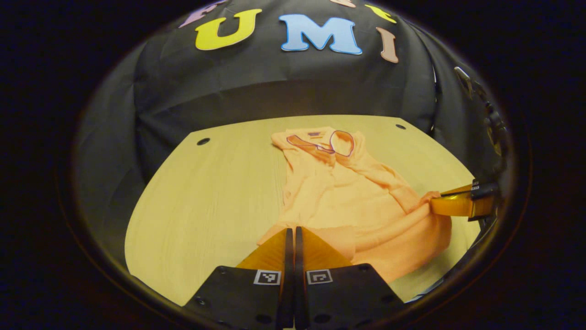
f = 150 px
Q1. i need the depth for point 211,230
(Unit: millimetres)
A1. 211

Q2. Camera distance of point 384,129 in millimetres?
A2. 531

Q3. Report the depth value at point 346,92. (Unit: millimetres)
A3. 577

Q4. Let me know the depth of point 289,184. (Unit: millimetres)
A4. 284

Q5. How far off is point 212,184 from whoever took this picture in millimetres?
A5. 307

